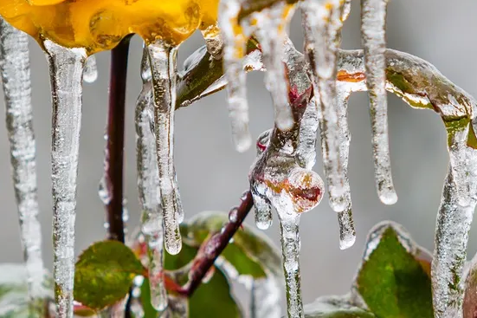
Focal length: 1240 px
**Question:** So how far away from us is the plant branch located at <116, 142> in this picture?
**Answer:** Roughly 30.8 centimetres from the viewpoint.

